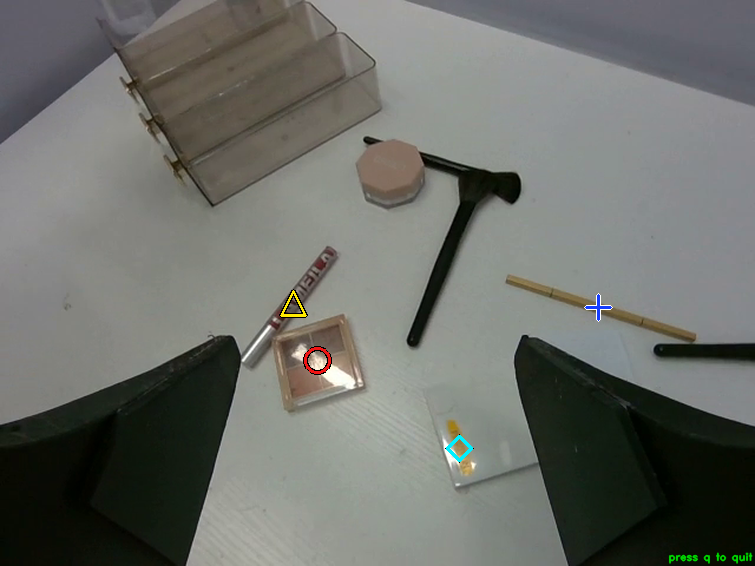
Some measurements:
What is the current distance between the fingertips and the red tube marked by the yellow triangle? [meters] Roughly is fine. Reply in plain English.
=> Around 0.28 metres to the red tube marked by the yellow triangle.
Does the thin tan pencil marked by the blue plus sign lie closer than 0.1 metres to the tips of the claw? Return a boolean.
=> False
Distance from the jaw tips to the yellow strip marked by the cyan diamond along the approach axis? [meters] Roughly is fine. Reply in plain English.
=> The yellow strip marked by the cyan diamond is 0.05 metres ahead.
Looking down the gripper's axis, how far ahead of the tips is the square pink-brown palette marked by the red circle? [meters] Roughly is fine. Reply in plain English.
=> Looks like 0.13 metres.
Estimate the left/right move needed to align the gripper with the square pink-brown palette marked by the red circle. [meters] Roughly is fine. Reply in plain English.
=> Looks like 0.05 metres left.
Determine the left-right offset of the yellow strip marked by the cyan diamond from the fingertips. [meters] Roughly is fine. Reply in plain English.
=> My estimate is 0.06 metres right.
